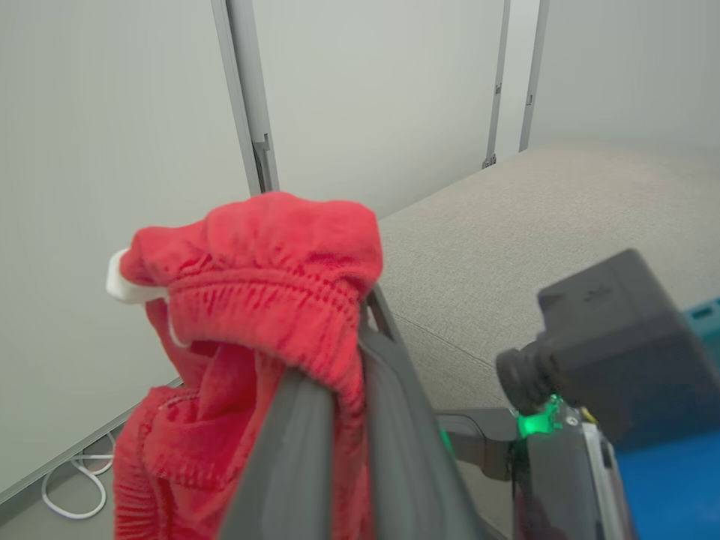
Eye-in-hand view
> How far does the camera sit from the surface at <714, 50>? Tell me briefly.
In this image, the depth of the surface at <714, 50> is roughly 91.1 centimetres.
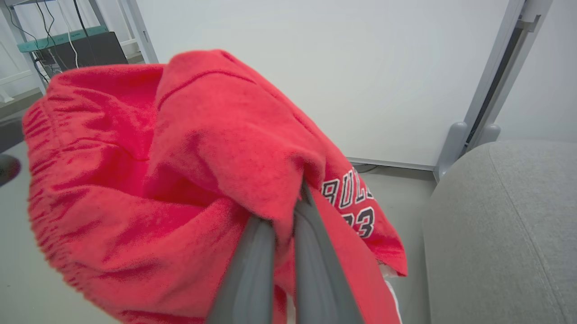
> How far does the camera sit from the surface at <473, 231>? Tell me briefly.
In this image, the depth of the surface at <473, 231> is roughly 28.9 centimetres.
